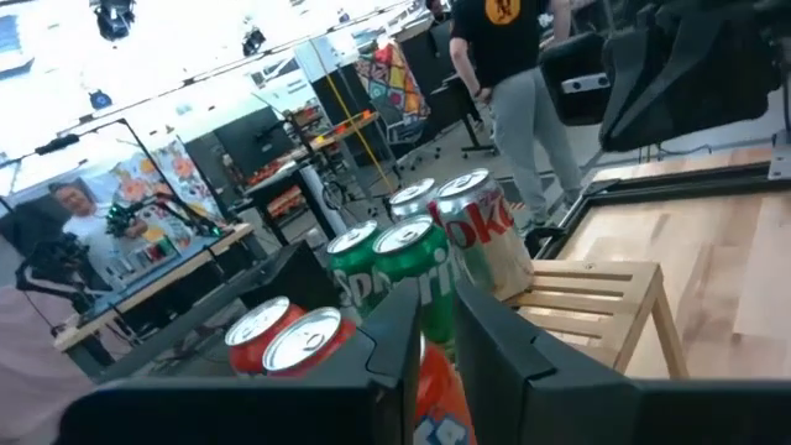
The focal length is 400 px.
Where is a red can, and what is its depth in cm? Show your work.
Position in the image: (256, 328)
Edges: (233, 367), (284, 297)
Size in pixels = √((284 - 233)² + (367 - 297)²) = 87 px
True size ≈ 6.2 cm
Depth = focal length · true size / size in pixels = 400 · 6.2 / 87 = 28.5 cm
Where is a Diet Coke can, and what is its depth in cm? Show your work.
Position in the image: (471, 211)
Edges: (455, 179), (510, 295)
Size in pixels = √((510 - 455)² + (295 - 179)²) = 128 px
True size ≈ 12.3 cm
Depth = focal length · true size / size in pixels = 400 · 12.3 / 128 = 38.4 cm
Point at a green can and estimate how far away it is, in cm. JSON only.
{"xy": [350, 249], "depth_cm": 36.2}
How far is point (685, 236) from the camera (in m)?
0.61
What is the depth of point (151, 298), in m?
2.59
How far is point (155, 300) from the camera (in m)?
2.60
